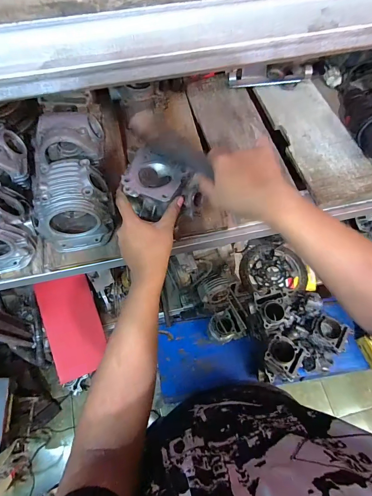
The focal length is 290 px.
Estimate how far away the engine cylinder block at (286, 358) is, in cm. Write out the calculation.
Endpoints: (282, 335), (282, 381)
True size: about 14.7 cm
Size in the image = 381 - 335 = 46 px
Distance from the camera = focal length * true size / size in the image = 290 * 14.7 / 46 = 92.7 cm
